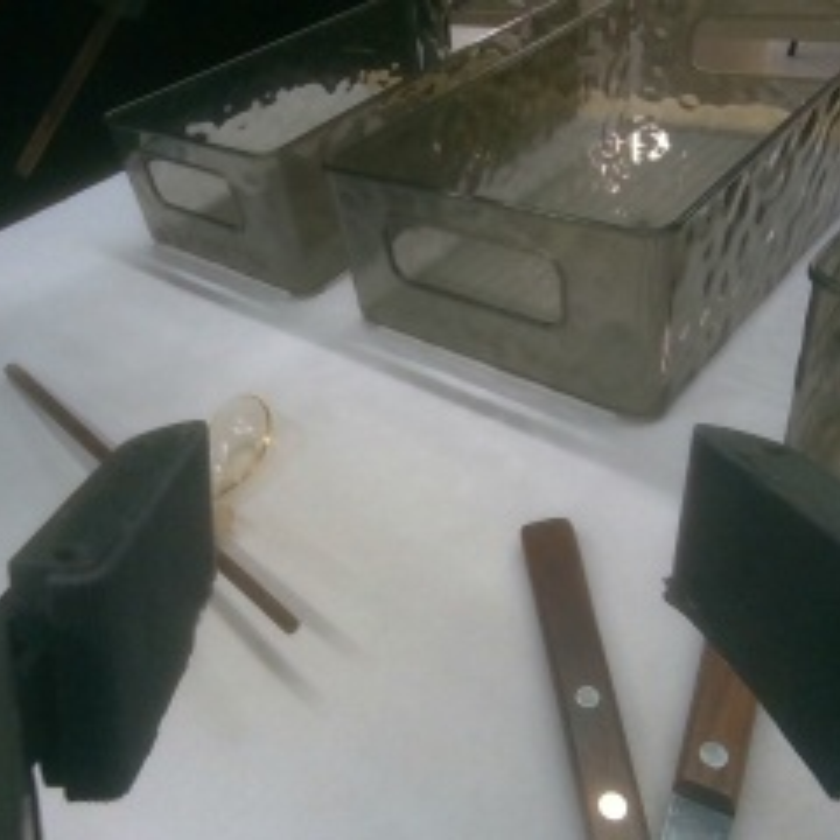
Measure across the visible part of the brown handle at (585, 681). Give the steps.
Physical span ≈ 1.4 cm
Edges: (553, 689), (608, 676)
Span in pixels = √((608 − 553)² + (689 − 676)²) = 57 px
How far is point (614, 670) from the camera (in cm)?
20.4
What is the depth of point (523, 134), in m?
0.405
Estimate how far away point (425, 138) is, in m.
0.353
